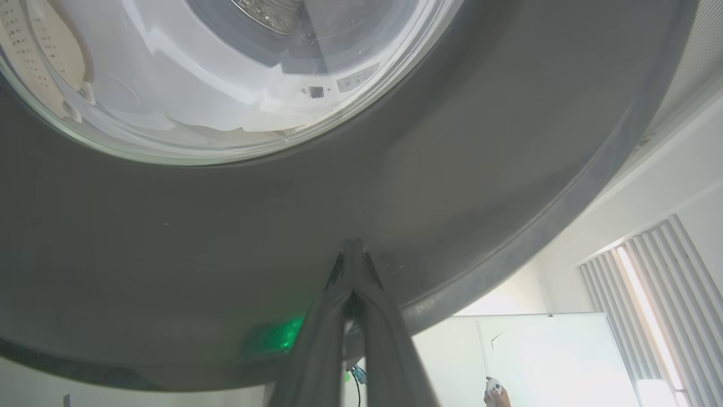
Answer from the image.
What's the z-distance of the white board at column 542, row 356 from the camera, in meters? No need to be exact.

I'd estimate 1.24 m.

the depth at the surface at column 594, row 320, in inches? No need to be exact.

The camera is 53 in from the surface at column 594, row 320.

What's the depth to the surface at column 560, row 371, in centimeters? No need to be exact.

120 cm from the camera.

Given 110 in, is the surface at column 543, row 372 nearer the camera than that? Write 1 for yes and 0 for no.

1

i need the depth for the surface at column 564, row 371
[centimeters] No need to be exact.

It's 120 cm away.

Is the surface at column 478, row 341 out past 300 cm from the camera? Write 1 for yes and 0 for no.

0

